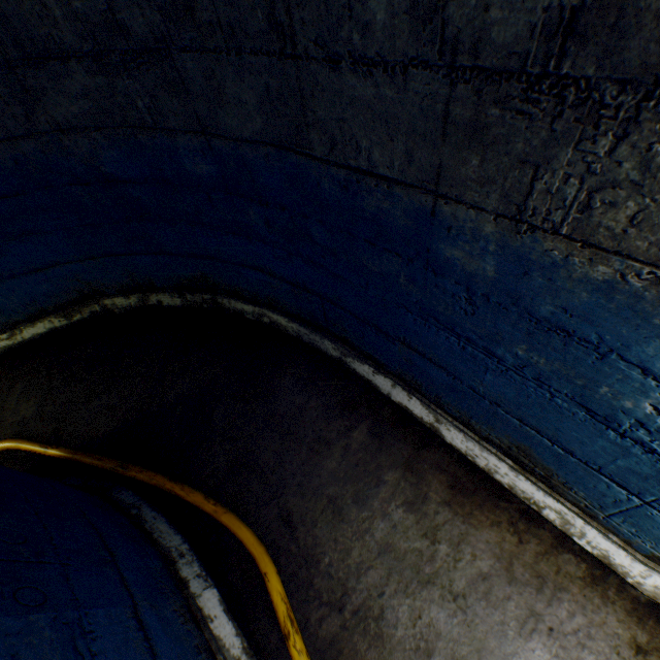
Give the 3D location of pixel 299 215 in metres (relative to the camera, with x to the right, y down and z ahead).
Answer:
(-0.16, -0.61, 1.76)

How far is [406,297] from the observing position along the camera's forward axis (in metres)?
1.60

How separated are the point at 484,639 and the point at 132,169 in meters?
3.34

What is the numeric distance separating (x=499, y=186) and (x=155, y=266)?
2.93 meters

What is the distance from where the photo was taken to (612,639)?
152 cm

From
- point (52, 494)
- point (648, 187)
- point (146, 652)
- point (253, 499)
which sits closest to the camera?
point (648, 187)

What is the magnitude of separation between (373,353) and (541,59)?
1.74m

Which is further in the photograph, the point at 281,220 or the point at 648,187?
the point at 281,220

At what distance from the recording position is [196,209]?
229 centimetres

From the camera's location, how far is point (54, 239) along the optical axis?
2.77 metres

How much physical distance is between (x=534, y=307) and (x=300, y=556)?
1795 mm

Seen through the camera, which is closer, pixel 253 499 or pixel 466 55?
pixel 466 55

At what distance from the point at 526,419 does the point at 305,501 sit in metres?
1.36

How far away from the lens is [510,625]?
1.60 metres

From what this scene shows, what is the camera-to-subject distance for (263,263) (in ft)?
7.85

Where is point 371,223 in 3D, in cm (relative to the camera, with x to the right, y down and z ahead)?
(18, -46, 142)

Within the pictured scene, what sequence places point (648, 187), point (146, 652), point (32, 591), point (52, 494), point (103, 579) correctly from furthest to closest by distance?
point (52, 494), point (103, 579), point (146, 652), point (32, 591), point (648, 187)

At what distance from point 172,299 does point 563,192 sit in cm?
324

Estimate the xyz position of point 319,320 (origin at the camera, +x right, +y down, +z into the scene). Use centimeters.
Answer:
(-8, -7, 253)

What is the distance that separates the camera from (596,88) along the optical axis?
0.67m

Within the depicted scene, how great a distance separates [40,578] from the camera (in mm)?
1082

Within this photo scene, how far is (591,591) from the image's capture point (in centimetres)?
163

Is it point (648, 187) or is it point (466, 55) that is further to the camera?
point (466, 55)
